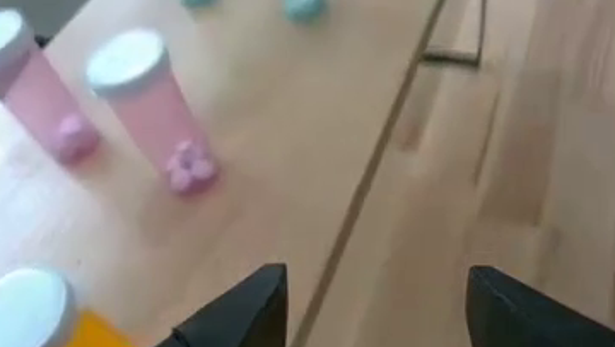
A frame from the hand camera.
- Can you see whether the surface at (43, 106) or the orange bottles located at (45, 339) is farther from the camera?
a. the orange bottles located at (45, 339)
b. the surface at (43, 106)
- b
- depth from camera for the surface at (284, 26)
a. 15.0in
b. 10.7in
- b
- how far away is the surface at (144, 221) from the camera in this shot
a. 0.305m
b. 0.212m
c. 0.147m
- b
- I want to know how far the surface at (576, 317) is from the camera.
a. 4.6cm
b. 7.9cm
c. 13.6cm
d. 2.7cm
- b
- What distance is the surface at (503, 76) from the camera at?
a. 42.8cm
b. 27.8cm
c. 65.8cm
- a
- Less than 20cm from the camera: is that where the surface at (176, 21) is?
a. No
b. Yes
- a
